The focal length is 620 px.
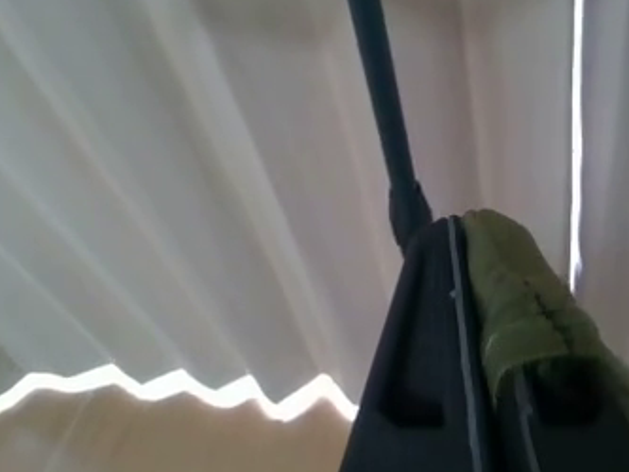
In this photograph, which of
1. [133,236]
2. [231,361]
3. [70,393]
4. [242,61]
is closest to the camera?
[242,61]

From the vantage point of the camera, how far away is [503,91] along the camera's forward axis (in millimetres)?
674

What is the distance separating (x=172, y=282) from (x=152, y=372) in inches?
15.47

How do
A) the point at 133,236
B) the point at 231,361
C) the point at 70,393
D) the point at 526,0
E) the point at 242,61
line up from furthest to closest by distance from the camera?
the point at 70,393, the point at 231,361, the point at 133,236, the point at 242,61, the point at 526,0

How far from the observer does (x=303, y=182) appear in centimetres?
83.8

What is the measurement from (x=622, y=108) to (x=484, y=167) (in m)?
0.202

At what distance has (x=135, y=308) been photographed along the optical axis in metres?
1.179

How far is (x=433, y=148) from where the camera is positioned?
2.491 ft

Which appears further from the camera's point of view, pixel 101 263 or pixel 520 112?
pixel 101 263

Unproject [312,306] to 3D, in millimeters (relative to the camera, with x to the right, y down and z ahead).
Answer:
(2, 120, 1053)

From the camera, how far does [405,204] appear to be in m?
0.439

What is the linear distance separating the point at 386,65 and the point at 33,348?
1300 millimetres

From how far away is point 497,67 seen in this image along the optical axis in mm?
660

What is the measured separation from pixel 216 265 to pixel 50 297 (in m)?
0.413

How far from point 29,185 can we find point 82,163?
121 mm

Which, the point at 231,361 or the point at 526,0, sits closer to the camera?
the point at 526,0

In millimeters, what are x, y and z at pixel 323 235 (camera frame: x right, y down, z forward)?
(18, 0, 907)

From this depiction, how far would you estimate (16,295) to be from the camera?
50.85 inches

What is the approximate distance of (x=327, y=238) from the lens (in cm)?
91.3

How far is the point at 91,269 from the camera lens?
113.3 centimetres

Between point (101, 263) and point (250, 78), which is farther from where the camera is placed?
point (101, 263)

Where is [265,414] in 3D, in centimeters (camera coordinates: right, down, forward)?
(-9.6, 37.1, 130.4)

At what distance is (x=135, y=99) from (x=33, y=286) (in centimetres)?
56.9
